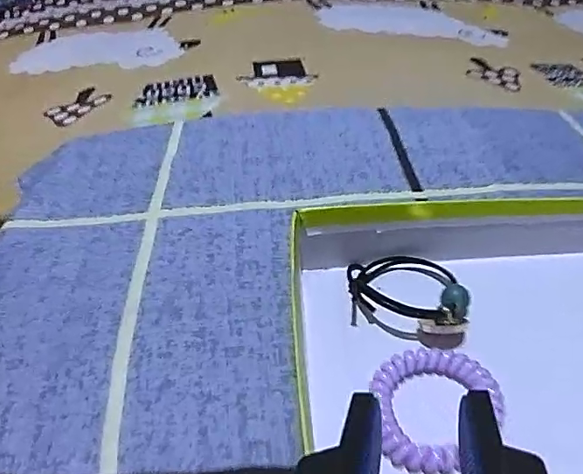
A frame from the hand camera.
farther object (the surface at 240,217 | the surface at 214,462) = surface at 240,217
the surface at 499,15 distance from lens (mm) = 1010
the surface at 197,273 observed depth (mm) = 265
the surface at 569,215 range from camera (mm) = 250
